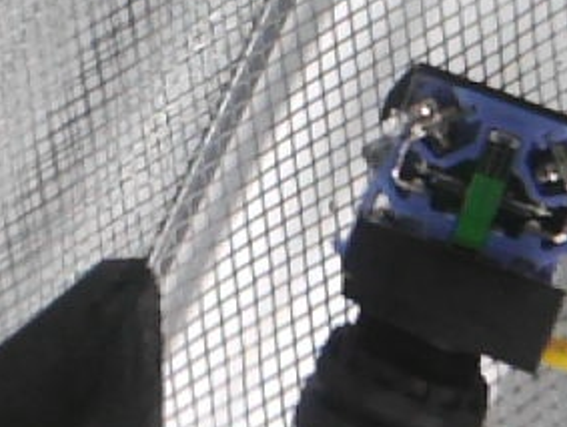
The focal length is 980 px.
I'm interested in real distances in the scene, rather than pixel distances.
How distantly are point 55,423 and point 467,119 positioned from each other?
0.085 meters

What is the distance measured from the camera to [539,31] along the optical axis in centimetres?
25.9

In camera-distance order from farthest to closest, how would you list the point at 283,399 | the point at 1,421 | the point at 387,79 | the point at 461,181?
the point at 283,399
the point at 387,79
the point at 461,181
the point at 1,421

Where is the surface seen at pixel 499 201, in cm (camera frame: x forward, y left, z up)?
(14.9, -3.3, 0.2)

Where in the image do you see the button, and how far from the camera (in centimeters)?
(439, 397), 15.6 centimeters

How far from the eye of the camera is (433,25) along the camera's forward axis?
26.3 cm

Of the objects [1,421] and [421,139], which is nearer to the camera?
[1,421]

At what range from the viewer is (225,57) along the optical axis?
273mm

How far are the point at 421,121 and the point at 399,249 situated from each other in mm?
20

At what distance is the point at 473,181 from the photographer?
150 mm

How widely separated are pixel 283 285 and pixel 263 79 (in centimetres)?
5.8

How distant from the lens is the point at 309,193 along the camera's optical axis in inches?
10.87

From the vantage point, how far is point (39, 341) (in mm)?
96

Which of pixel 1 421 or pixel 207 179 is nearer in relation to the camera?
pixel 1 421

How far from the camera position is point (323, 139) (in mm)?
273

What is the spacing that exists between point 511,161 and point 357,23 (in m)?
0.127

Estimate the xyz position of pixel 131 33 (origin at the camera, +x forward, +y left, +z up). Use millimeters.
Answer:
(274, 42, 50)

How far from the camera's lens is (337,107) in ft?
0.889
